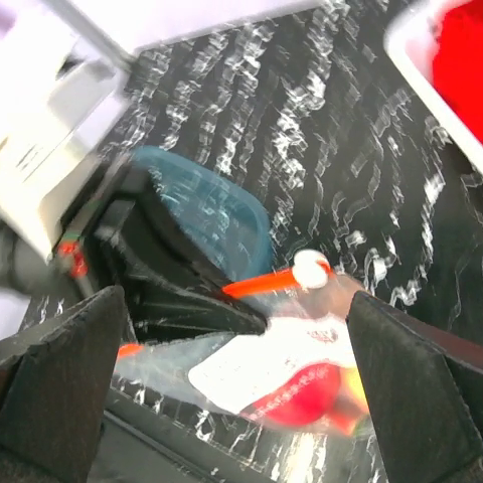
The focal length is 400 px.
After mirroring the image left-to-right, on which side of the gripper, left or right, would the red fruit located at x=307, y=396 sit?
Left.
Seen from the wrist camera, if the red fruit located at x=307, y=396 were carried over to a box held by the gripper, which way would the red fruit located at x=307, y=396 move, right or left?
Left.
